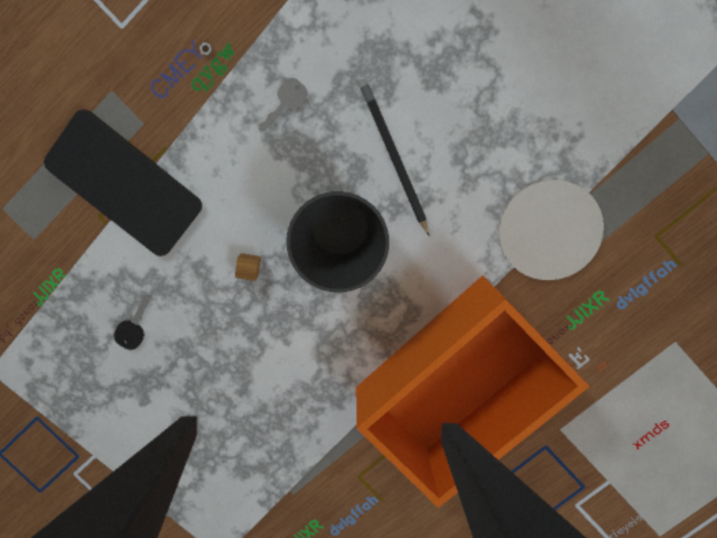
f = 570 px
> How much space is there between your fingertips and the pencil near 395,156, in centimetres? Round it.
about 37 cm
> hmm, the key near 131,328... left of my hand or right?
left
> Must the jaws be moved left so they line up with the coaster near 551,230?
no
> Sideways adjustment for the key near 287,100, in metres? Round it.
0.03 m left
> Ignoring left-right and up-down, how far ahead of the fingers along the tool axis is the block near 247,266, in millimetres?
about 359 mm
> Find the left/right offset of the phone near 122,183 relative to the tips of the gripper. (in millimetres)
184 mm left
